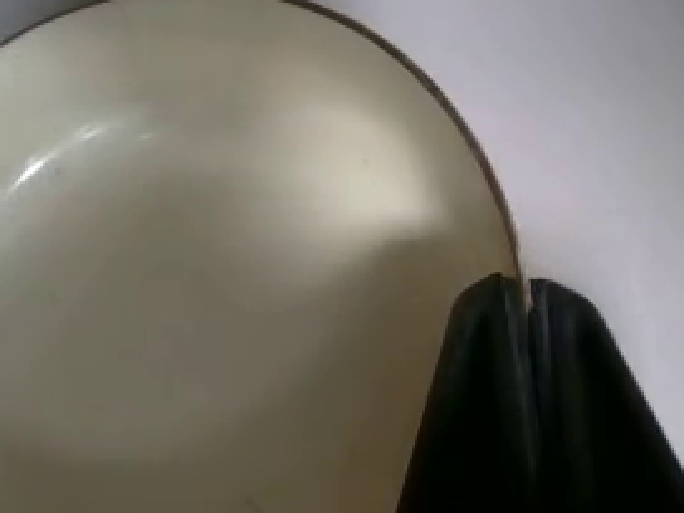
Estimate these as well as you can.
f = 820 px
I want to know how far the point at (333, 345) is from the camera. Answer in a sentence. Answer: The photo places the point at (333, 345) at a depth of 0.170 metres.
I want to know how far the small bowl at (114, 380) is from the camera. Answer in a sentence. Answer: The photo places the small bowl at (114, 380) at a depth of 0.181 metres.
I want to know how far the point at (46, 129) is from the camera. Answer in a sentence. Answer: The photo places the point at (46, 129) at a depth of 0.188 metres.
I want to know how far the point at (672, 86) is from the camera. Answer in a sentence. Answer: The photo places the point at (672, 86) at a depth of 0.173 metres.
I want to know how far the point at (245, 36) is from the camera. Answer in a sentence. Answer: The photo places the point at (245, 36) at a depth of 0.171 metres.
I want to know how far the point at (406, 204) is from the camera. Answer in a sentence. Answer: The photo places the point at (406, 204) at a depth of 0.162 metres.
Say the depth of the point at (237, 1). Answer in a sentence. Answer: The distance from the camera to the point at (237, 1) is 0.168 metres.
Could you estimate how far the point at (632, 227) is from the camera? Answer in a sentence. Answer: The distance from the camera to the point at (632, 227) is 0.167 metres.
